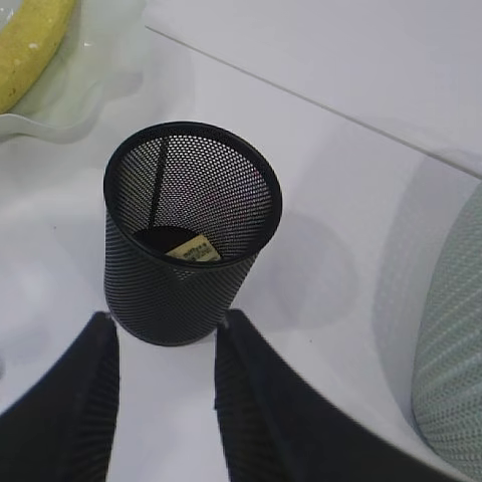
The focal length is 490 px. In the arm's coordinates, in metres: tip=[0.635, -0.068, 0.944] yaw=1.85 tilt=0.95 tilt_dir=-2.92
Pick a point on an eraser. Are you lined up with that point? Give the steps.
Eraser: pixel (196, 252)
Where the gripper would land if it went straight down: (135, 422)
Gap right in the image ≈ 0.035 m
Gap up in the image ≈ 0.097 m
Image right, in the arm's axes = (cos(yaw), sin(yaw)) = (cos(1.85), sin(1.85)) = (-0.276, 0.961)
Image up, in the arm's axes = (-sin(yaw), cos(yaw)) = (-0.961, -0.276)
Move = gap right × image right + gap up × image up = 0.035 × (-0.276, 0.961) + 0.097 × (-0.961, -0.276) = (-0.103, 0.007) m
Target = tip + move = (0.635, -0.068) + (-0.103, 0.007) = (0.532, -0.061) m
Length of the move = √((-0.103)² + 0.007²) = 0.103 m
Lined up (within 0.02 m)? 0.103 ≥ 0.02, so no
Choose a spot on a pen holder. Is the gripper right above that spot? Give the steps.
Pen holder: pixel (189, 231)
Where the gripper would land if it went straight down: (135, 422)
Gap right in the image ≈ 0.032 m
Gap up in the image ≈ 0.117 m
Image right, in the arm's axes = (cos(yaw), sin(yaw)) = (cos(1.85), sin(1.85)) = (-0.276, 0.961)
Image up, in the arm's axes = (-sin(yaw), cos(yaw)) = (-0.961, -0.276)
Move = gap right × image right + gap up × image up = 0.032 × (-0.276, 0.961) + 0.117 × (-0.961, -0.276) = (-0.121, -0.002) m
Target = tip + move = (0.635, -0.068) + (-0.121, -0.002) = (0.514, -0.070) m
Length of the move = √((-0.121)² + (-0.002)²) = 0.121 m
Lined up (within 0.02 m)? 0.121 ≥ 0.02, so no
